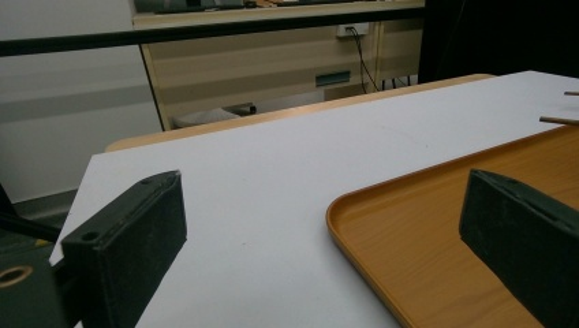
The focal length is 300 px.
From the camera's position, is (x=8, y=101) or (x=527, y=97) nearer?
(x=527, y=97)

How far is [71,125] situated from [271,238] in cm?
130.3

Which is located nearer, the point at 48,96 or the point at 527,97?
the point at 527,97

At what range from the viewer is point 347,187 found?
0.273 m

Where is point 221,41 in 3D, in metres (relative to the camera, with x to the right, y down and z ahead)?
(-0.299, -0.535, 1.291)

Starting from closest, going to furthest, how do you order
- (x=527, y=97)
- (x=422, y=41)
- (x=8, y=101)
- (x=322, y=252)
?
(x=322, y=252), (x=527, y=97), (x=8, y=101), (x=422, y=41)

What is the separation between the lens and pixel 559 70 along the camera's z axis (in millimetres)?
940

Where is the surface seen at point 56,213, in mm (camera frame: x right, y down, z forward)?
(-1021, 218, 1284)

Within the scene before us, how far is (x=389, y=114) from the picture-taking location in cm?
43.3

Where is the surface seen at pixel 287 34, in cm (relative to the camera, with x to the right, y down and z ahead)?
(-1.3, -60.2, 137.7)

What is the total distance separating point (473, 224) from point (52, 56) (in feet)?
4.617

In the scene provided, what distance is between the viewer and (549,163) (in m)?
0.284

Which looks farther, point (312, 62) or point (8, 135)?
point (312, 62)

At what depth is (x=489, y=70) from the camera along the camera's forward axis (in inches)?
45.59

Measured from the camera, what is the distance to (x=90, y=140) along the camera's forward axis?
1225 mm

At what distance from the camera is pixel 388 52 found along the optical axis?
5.206 ft

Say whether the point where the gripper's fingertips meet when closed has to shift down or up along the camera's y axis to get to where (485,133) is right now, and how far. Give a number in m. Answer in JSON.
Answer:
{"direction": "up", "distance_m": 0.045}

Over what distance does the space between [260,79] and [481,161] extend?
1269mm

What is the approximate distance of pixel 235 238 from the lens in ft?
0.730

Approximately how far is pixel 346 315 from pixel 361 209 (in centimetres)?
9.3

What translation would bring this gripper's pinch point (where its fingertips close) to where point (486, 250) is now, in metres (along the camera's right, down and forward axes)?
(0.048, 0.018, -0.028)

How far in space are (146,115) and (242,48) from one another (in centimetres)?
51.4

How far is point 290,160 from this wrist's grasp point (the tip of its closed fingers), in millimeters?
212

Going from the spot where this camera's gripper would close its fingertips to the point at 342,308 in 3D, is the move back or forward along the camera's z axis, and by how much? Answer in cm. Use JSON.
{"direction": "forward", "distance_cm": 5.4}

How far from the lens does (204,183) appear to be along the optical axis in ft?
0.956

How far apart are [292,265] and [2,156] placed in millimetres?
1439

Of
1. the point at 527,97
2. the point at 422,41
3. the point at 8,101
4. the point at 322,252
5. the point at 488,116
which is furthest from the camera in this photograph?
the point at 422,41
